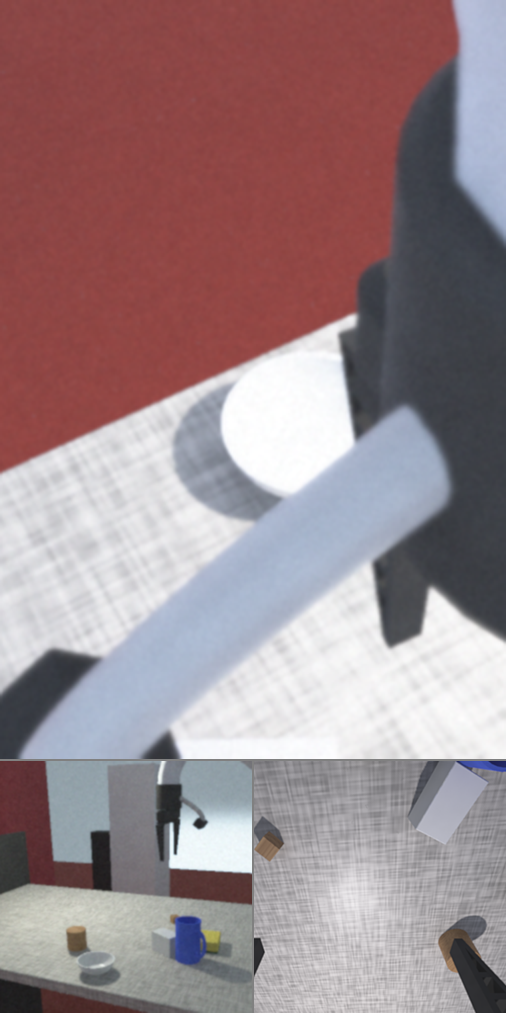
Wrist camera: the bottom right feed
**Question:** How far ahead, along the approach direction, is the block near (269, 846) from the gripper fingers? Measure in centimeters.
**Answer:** 22.0 centimeters

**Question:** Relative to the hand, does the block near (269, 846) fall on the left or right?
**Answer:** left

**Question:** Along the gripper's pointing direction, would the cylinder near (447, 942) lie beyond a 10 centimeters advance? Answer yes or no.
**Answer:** yes

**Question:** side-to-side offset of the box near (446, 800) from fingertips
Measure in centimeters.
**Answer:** right: 9.6 centimeters

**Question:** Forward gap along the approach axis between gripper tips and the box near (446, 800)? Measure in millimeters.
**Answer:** 187 millimeters

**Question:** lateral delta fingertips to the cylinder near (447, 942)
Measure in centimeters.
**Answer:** right: 16.0 centimeters

